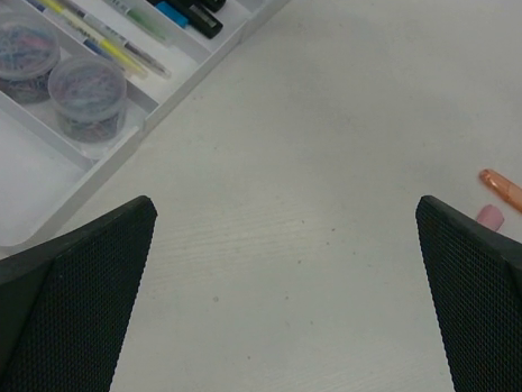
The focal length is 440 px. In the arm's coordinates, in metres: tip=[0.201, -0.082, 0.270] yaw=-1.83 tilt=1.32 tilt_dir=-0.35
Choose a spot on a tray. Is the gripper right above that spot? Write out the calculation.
Tray: pixel (6, 203)
Where the gripper would land: (185, 311)
Error right in the image ≈ -0.153 m
Error up in the image ≈ 0.075 m
Image right, in the arm's axes = (cos(yaw), sin(yaw)) = (cos(-1.83), sin(-1.83)) = (-0.256, -0.967)
Image up, in the arm's axes = (-sin(yaw), cos(yaw)) = (0.967, -0.256)
Move = error right × image right + error up × image up = -0.153 × (-0.256, -0.967) + 0.075 × (0.967, -0.256) = (0.112, 0.129) m
New position = tip + move = (0.201, -0.082) + (0.112, 0.129) = (0.313, 0.047) m
Distance to move = √(0.112² + 0.129²) = 0.171 m
Lined up (within 0.02 m)? 0.171 ≥ 0.02, so no
